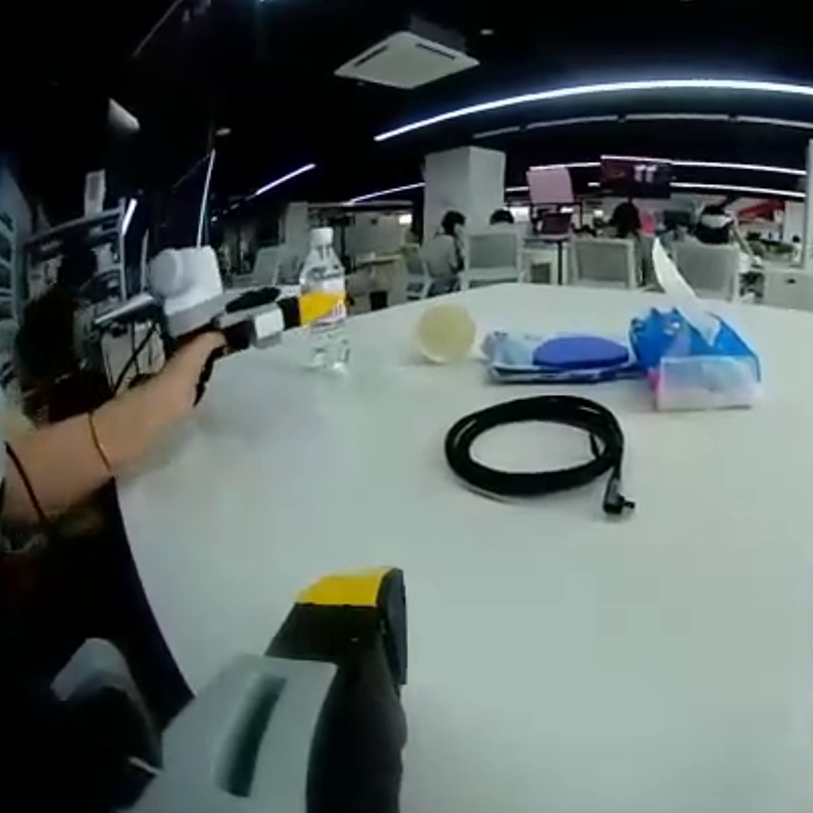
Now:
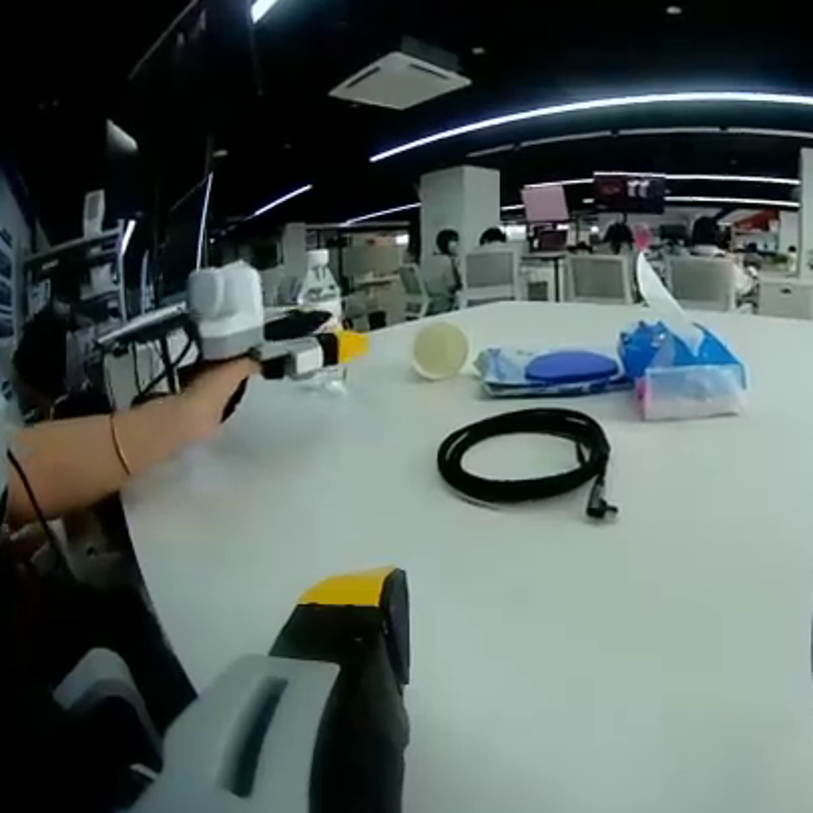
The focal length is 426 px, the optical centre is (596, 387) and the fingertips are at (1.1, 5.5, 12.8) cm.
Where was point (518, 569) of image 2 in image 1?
[531, 566]
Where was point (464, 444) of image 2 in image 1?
[473, 432]
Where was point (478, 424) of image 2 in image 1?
[487, 411]
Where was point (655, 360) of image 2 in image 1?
[670, 349]
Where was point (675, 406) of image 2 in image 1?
[688, 397]
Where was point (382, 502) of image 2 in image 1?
[386, 492]
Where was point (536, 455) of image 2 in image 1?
[548, 445]
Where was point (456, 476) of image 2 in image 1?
[465, 466]
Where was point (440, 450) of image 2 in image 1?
[448, 438]
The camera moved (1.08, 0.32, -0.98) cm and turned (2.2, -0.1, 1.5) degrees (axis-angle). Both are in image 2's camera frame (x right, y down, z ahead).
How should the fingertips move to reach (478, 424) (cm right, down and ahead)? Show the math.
In image 1: (487, 411)
Lens distortion: small
Without the rotation = (487, 411) rotated by (-2.2, 0.1, -1.5) degrees = (488, 430)
Shift in x = 488 - 478 = 10 px
Pixels from centre = 488 - 596 = -108 px
Depth = (focal length * move right - pixels from centre * move ahead) / shift = (426 * 1.08 - (-108) * (-0.98)) / 10 = (460.08 - 105.84) / 10 = 354.24 / 10 = 35.4 cm
Right of the camera ≈ -10.1 cm
Down from the camera ≈ 3.2 cm
From the fingertips = (right, down, depth) - fingertips = (-10.1, 3.2, 35.4) - (1.1, 5.5, 12.8) = (-11.2, -2.3, 22.6) cm
If I closed now, would that point be between the fingertips? no
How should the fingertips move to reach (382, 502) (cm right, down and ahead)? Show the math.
In image 1: (386, 492)
Lens distortion: too large to triangulate
Estimated depth ≈ 24.7 cm
Right of the camera ≈ -14.1 cm
Down from the camera ≈ 7.6 cm
From the fingertips = (right, down, depth) - fingertips = (-14.1, 7.6, 24.7) - (1.1, 5.5, 12.8) = (-15.2, 2.1, 11.9) cm
If I closed now, would that point be between the fingertips? no
